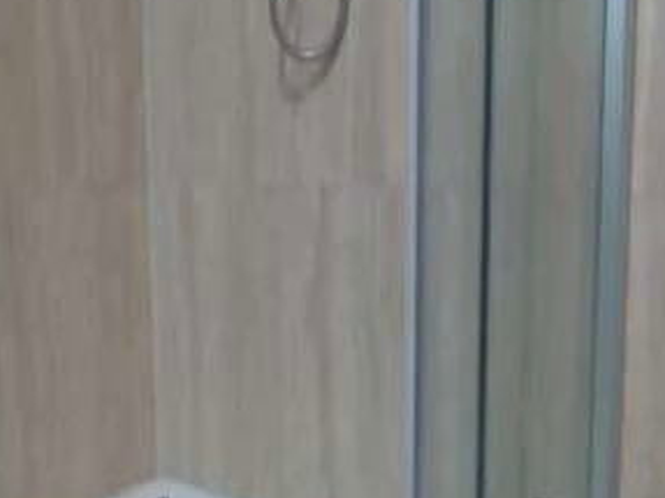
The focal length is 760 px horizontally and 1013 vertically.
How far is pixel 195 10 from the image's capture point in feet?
4.300

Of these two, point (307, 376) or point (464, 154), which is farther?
point (307, 376)

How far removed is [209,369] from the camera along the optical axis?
53.21 inches

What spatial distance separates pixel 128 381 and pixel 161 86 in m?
0.415

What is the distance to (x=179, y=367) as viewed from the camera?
138.9 centimetres

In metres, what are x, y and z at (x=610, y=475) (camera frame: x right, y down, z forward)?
(0.373, 0.229, 1.009)

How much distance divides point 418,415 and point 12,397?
816 millimetres

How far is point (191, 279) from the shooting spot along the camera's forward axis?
1358 millimetres

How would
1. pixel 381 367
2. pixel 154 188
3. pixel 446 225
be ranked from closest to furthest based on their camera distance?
pixel 446 225, pixel 381 367, pixel 154 188

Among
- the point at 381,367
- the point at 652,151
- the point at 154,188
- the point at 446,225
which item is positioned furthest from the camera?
the point at 154,188

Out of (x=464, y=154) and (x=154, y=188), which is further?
(x=154, y=188)

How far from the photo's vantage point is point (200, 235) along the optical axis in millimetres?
1337

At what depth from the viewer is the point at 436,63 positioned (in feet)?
2.096

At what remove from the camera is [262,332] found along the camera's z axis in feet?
4.194

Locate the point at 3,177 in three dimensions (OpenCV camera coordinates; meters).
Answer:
(-0.517, -0.085, 1.161)

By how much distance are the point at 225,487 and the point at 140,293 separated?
316 mm

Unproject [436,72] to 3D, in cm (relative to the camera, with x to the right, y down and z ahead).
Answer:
(8.8, -11.2, 63.9)

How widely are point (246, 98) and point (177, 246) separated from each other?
0.256 metres

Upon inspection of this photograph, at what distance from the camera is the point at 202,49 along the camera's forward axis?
130.7 centimetres

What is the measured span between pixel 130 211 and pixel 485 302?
0.867m

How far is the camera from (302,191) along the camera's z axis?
1218mm

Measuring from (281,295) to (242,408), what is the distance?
0.599ft
